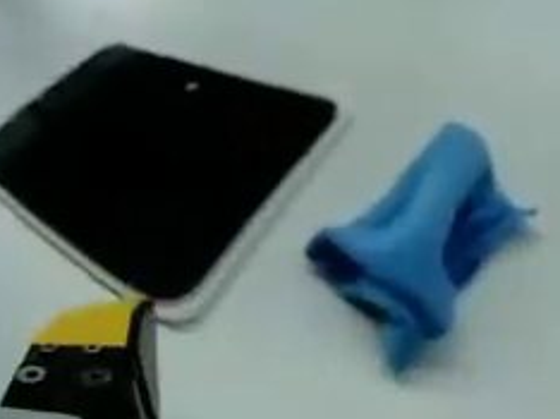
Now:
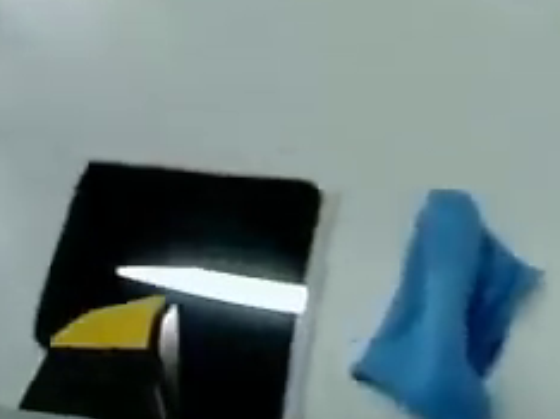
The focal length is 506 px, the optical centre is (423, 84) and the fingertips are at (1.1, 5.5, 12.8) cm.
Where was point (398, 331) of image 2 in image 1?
[378, 221]
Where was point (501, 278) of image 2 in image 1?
[493, 206]
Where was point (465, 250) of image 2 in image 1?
[469, 164]
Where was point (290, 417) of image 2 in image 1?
[218, 279]
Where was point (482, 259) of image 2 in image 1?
[478, 186]
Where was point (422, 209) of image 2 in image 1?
[432, 139]
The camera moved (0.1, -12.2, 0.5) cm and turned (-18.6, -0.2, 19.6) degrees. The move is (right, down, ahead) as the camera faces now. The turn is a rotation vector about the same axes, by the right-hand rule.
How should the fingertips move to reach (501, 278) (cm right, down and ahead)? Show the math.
In image 1: (493, 206)
Lens distortion: large, but it mostly cancels out here
Corrected for the turn = (493, 206) rotated by (18.6, 0.2, -19.6) degrees = (502, 12)
Disparity in y = 12 − 278 = -266 px
Pixels from centre = 12 − 84 = -72 px
Depth = (focal length × move down − pixels from centre × move ahead) / disparity = (506 × (-12.2) − (-72) × 0.5) / (-266) = (-6173.2 − (-36)) / (-266) = -6137.2 / (-266) = 23.1 cm
Right of the camera ≈ 3.8 cm
Down from the camera ≈ 9.4 cm
From the fingertips = (right, down, depth) − fingertips = (3.8, 9.4, 23.1) − (1.1, 5.5, 12.8) = (2.7, 3.9, 10.3) cm
Between the fingers? no
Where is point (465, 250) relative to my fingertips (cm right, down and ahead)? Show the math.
In image 1: (469, 164)
Lens distortion: small
Corrected for the turn = (469, 164) rotated by (18.6, 0.2, -19.6) degrees = (467, -19)
Disparity in y = -19 − 250 = -269 px
Pixels from centre = -19 − 84 = -103 px
Depth = (focal length × move down − pixels from centre × move ahead) / disparity = (506 × (-12.2) − (-103) × 0.5) / (-269) = (-6173.2 − (-51.5)) / (-269) = -6121.7 / (-269) = 22.8 cm
Right of the camera ≈ 2.0 cm
Down from the camera ≈ 7.8 cm
From the fingertips = (right, down, depth) − fingertips = (2.0, 7.8, 22.8) − (1.1, 5.5, 12.8) = (0.9, 2.3, 10.0) cm
Between the fingers? no
